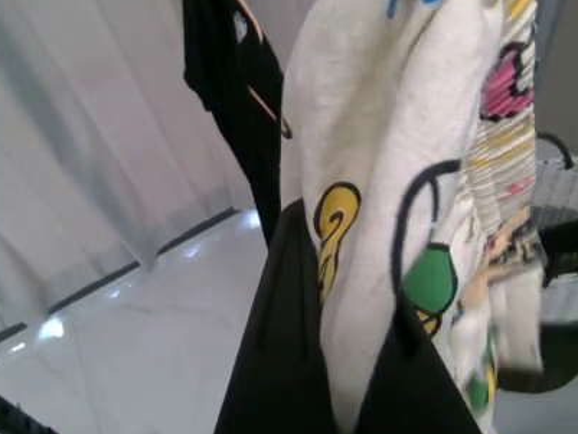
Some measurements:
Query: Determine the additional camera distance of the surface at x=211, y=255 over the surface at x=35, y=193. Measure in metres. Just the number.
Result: 0.29
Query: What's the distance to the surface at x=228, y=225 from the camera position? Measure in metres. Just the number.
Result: 1.70
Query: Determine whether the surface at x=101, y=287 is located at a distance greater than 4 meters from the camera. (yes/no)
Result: No.
